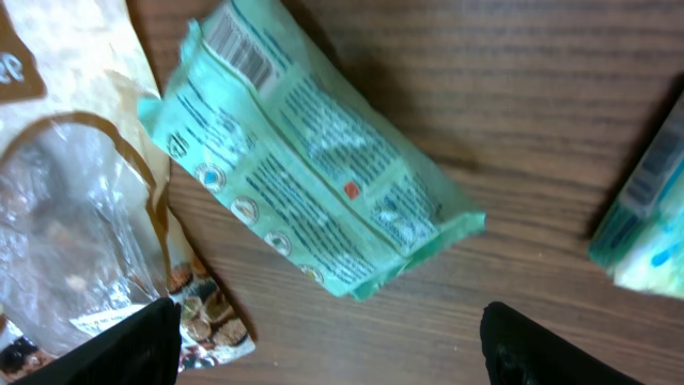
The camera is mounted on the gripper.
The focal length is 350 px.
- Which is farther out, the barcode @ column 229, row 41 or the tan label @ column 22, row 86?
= tan label
